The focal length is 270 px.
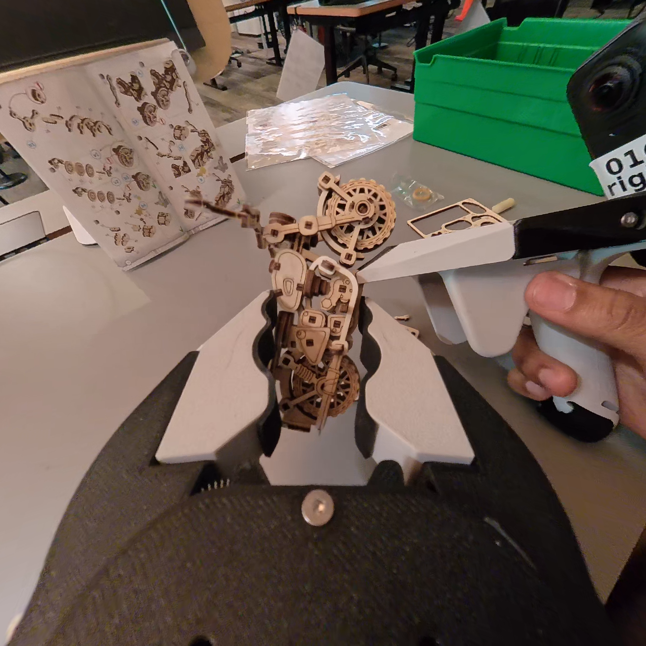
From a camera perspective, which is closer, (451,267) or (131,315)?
(451,267)

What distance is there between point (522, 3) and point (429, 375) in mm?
3507

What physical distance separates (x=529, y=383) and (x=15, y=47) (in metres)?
0.477

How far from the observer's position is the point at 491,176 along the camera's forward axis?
35.0 centimetres

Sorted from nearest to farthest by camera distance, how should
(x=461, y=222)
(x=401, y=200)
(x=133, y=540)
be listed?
(x=133, y=540), (x=461, y=222), (x=401, y=200)

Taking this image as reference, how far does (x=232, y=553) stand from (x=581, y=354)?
0.175 m

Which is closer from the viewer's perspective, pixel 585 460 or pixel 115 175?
pixel 585 460

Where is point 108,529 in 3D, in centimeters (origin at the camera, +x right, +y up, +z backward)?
(-4.0, -3.8, -5.0)

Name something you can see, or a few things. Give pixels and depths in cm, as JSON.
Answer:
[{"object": "grey bench", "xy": [87, 332], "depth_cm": 26.2}, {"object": "upright tan wooden motorcycle model", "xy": [314, 314], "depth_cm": 12.6}]

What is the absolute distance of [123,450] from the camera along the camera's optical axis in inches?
2.49

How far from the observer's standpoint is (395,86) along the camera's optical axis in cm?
272.9

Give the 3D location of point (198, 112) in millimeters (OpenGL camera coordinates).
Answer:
(-138, 233, -300)

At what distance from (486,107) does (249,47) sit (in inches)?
240.30

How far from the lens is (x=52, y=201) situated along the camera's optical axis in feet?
1.430

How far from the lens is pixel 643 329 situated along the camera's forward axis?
4.19 inches

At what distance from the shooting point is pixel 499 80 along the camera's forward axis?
0.304 metres

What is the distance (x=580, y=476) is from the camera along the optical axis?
0.157 meters

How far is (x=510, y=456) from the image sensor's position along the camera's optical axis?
63 mm
